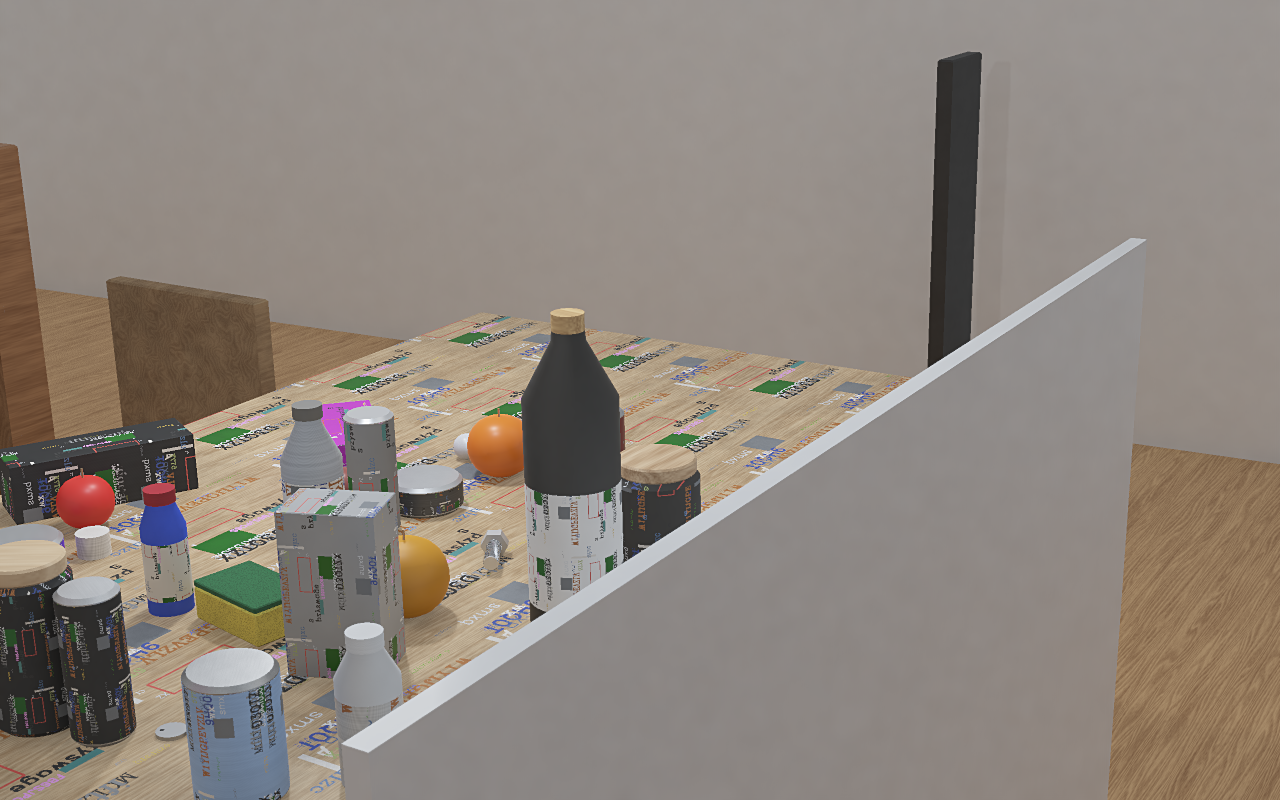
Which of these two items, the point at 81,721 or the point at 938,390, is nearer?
the point at 81,721

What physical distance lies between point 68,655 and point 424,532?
0.522 meters

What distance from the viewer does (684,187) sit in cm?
487.7

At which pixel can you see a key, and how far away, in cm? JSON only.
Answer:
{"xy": [171, 731], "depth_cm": 146.6}

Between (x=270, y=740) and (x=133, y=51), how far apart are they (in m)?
4.798

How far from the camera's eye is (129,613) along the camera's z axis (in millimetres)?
1701

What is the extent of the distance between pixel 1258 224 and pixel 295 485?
3078 millimetres

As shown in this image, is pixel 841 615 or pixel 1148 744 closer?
pixel 841 615

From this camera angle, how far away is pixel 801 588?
1.452 m

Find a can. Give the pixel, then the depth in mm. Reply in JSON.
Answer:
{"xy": [371, 451], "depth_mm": 1839}

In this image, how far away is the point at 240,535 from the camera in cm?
188.7

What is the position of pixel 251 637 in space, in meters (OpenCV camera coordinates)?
(-0.360, 0.220, 1.624)

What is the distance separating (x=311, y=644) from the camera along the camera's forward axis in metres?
1.553

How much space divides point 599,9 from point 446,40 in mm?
529

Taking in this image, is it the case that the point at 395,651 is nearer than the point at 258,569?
Yes

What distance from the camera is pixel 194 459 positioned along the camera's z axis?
2015mm

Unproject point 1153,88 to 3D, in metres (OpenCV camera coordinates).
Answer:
(1.228, -0.745, 4.191)

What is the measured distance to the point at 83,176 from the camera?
19.635 feet

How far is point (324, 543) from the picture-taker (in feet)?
4.985
